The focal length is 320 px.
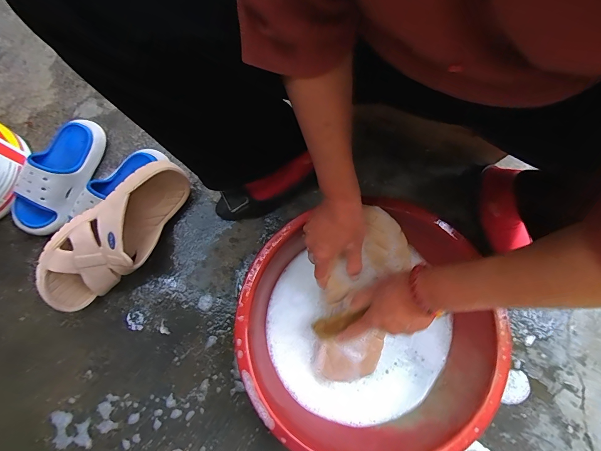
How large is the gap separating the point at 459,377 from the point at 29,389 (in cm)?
67.2

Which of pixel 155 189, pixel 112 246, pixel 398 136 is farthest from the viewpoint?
pixel 398 136

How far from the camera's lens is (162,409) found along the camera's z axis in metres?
0.517

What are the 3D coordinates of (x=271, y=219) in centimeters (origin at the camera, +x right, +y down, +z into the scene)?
(-5.3, -1.2, 59.2)

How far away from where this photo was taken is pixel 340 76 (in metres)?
0.310

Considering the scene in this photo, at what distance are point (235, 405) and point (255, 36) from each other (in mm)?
520

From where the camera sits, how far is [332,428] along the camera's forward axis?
0.480 meters

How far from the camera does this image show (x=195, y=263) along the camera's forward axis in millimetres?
573

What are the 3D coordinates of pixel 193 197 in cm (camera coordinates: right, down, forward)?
(-19.9, -5.2, 59.9)

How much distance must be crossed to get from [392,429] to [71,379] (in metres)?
0.510

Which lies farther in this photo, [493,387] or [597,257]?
[493,387]

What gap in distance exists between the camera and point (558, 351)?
55.2 cm

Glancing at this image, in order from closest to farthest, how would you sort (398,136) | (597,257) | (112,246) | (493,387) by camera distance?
1. (597,257)
2. (493,387)
3. (112,246)
4. (398,136)

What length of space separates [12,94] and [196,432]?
2.342ft

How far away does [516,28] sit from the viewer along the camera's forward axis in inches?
7.37

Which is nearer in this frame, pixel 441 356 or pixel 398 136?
pixel 441 356

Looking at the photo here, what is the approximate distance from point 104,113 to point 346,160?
540 millimetres

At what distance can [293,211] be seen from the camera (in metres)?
0.593

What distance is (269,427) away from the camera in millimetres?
420

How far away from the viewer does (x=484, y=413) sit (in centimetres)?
42.2

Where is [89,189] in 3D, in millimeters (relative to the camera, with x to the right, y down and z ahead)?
(-336, -58, 513)

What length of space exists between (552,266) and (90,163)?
68.5 centimetres
